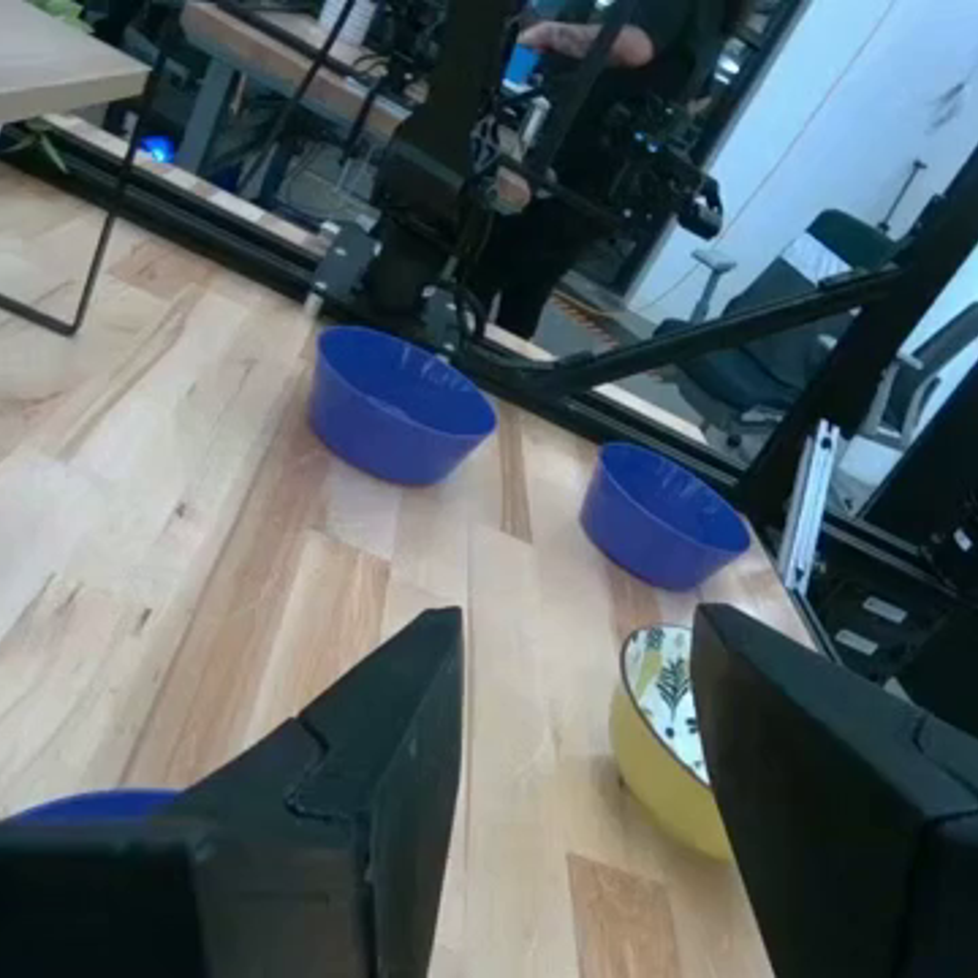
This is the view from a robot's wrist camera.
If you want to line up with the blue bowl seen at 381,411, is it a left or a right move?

Left

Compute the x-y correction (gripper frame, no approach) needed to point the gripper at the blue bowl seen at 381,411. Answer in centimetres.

8 cm to the left / 7 cm down

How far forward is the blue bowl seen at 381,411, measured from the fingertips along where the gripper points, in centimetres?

38 cm

